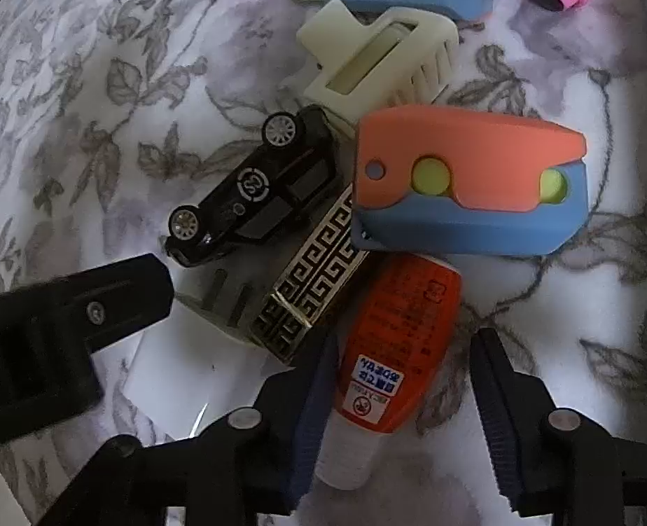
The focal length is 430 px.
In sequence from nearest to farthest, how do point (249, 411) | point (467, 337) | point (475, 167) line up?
point (249, 411), point (475, 167), point (467, 337)

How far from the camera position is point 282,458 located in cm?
7.5

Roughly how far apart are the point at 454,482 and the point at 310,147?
0.377 feet

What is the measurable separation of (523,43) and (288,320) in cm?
13.7

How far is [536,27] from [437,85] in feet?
0.181

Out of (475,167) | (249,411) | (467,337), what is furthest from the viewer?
(467,337)

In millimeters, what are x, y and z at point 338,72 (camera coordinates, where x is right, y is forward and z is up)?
(4, 143, 67)

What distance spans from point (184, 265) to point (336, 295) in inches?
2.19

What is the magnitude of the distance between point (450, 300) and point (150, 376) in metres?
0.101

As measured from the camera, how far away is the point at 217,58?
19.8 centimetres

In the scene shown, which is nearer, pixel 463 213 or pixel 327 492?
pixel 463 213

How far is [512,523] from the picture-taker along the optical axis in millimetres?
108

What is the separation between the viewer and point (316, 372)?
3.93 inches

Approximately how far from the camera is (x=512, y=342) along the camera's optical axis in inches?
4.81

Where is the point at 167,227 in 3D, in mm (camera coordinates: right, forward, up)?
(-70, 182, 14)

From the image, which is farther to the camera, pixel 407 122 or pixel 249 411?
pixel 407 122

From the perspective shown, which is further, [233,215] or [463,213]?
[233,215]

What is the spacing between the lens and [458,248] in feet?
0.376

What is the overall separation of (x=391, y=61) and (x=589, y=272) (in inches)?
3.70

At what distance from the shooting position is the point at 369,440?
4.81 inches

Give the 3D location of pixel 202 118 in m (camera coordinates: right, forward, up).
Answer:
(-0.059, 0.191, 0.066)

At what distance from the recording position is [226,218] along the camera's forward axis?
0.137m

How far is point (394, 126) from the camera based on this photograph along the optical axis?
10.8cm
